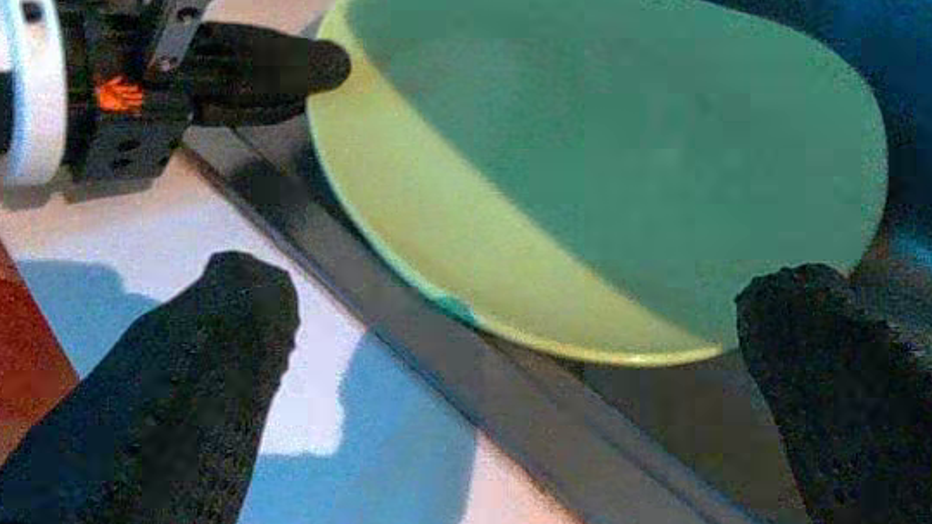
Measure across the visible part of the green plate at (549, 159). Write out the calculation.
Actual size ~ 20.1 cm
Opposite edges: (309, 111), (875, 225)
Size in pixels = sqrt((875 - 309)**2 + (225 - 111)**2) = 577 px
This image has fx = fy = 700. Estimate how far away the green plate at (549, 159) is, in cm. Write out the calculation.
Distance = focal length * actual size / size in pixels = 700 * 20.1 / 577 = 24.4 cm
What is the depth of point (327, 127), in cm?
25.3
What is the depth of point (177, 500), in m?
0.068
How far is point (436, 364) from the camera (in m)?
0.182
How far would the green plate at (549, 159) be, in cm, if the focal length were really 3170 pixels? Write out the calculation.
Distance = focal length * actual size / size in pixels = 3170 * 20.1 / 577 = 110.4 cm
